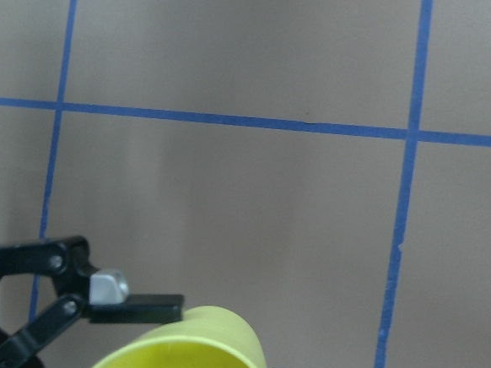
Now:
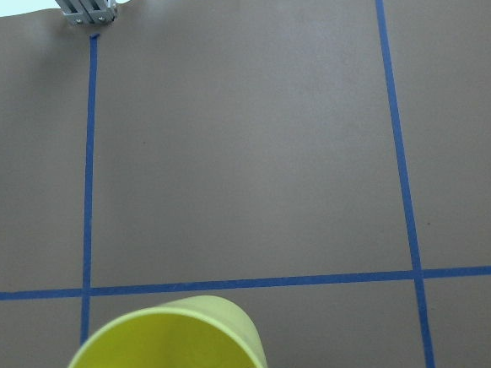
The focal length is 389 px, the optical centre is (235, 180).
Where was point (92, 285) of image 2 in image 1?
[419, 128]
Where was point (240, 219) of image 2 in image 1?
out of view
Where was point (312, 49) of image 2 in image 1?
out of view
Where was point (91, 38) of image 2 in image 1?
out of view
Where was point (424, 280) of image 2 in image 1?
out of view
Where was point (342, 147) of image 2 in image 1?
out of view
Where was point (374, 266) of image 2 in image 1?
out of view
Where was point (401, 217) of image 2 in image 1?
out of view
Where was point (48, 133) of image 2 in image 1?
out of view
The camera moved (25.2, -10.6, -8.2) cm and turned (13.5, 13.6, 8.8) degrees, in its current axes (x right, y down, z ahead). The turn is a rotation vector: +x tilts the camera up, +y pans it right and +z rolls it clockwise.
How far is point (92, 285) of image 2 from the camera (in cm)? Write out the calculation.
Same point in image 1: (419, 128)
Lens distortion: small
With the camera's turn undone = (419, 128) rotated by (-13.5, -13.6, -8.8) degrees = (312, 202)
Parallax in x = 312 - 92 = 220 px
Pixels from centre = 312 - 235 = 77 px
Depth = (focal length * move right - pixels from centre * move ahead) / parallax = (389 * 25.2 - 77 * (-8.2)) / 220 = (9802.8 - (-631.4)) / 220 = 10434.2 / 220 = 47.4 cm
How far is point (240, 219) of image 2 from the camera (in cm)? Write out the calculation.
Same point in image 1: out of view, so can't triangulate
Estimated depth ~ 48.0 cm
